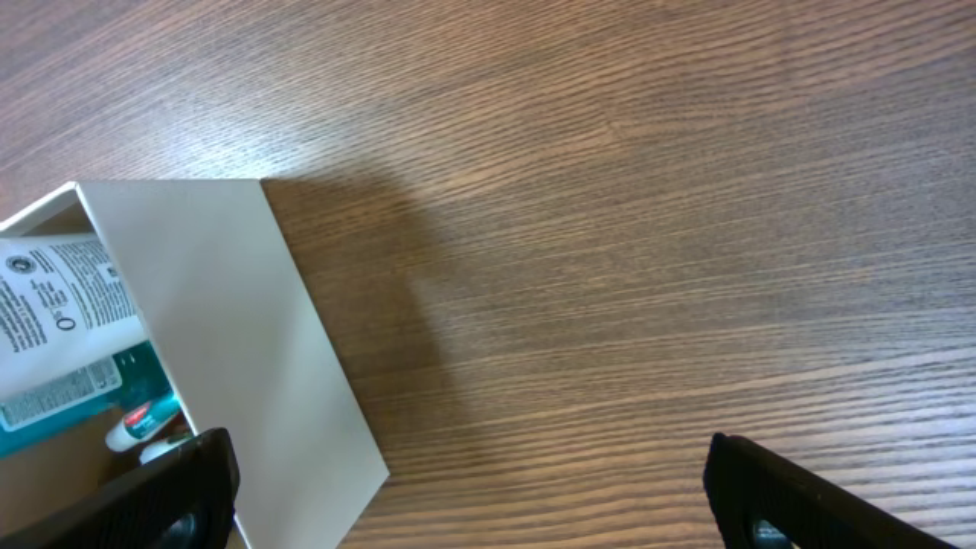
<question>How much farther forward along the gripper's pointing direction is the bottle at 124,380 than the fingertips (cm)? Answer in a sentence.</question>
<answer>To be level with the bottle at 124,380, the gripper must still advance 14.7 cm.</answer>
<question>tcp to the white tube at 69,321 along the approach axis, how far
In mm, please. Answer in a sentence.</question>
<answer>Depth-wise, along the approach, the white tube at 69,321 lies in front of the fingers by 87 mm.</answer>
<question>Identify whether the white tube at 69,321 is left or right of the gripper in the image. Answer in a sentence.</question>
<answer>Relative to the end effector, the white tube at 69,321 falls on the left.</answer>
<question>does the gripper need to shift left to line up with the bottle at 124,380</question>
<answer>yes</answer>
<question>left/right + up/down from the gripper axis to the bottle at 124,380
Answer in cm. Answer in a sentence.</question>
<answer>To line the gripper up with the bottle at 124,380 in its own frame, it should move 19.8 cm left and 9.4 cm down.</answer>
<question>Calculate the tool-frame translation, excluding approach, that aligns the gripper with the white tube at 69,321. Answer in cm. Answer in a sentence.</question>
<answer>To center the white tube at 69,321 on the tool axis, the gripper moves 15.6 cm left and 2.2 cm down.</answer>
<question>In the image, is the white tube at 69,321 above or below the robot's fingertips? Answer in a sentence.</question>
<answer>The white tube at 69,321 appears above the robot's fingertips in the image.</answer>
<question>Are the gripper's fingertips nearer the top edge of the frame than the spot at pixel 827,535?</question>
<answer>Yes.</answer>
